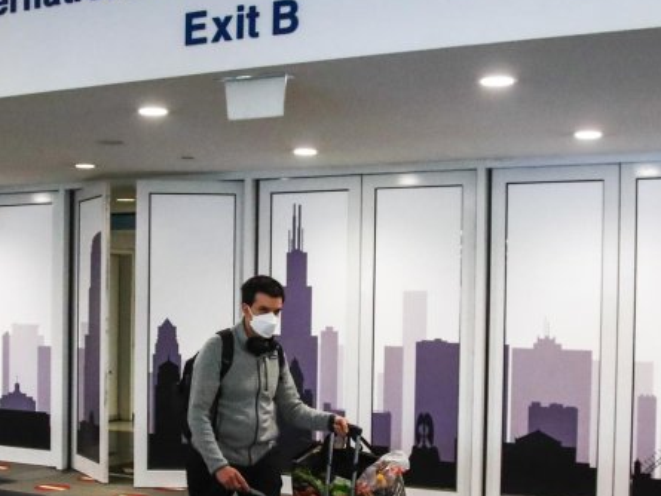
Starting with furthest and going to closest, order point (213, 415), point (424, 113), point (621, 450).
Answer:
1. point (621, 450)
2. point (424, 113)
3. point (213, 415)

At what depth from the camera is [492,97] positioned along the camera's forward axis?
5.00m

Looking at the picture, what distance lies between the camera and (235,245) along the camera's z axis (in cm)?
847

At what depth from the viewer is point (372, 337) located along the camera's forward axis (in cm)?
787

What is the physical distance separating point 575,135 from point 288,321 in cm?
306

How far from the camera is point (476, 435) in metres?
7.44

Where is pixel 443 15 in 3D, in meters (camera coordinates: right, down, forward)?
(0.45, -0.93, 4.01)

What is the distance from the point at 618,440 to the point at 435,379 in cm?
142

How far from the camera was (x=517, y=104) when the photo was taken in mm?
5187

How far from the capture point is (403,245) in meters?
7.75

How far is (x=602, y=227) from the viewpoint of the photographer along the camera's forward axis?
7.09m

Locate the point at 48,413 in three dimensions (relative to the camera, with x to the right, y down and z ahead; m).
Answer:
(-2.60, 1.53, 9.53)

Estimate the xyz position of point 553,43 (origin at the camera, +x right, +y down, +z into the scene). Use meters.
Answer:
(0.87, -0.79, 3.88)

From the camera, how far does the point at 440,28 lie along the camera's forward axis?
401 centimetres

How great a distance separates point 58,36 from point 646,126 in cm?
328

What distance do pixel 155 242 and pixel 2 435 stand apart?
115 inches

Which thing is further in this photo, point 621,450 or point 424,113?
point 621,450

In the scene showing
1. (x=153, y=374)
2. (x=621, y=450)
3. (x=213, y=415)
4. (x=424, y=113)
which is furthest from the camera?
(x=153, y=374)

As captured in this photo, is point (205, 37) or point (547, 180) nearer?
point (205, 37)

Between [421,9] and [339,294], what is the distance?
4.18 meters

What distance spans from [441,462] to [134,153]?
321 cm

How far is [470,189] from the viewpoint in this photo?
7506 millimetres

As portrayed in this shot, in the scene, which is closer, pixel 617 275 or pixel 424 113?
pixel 424 113
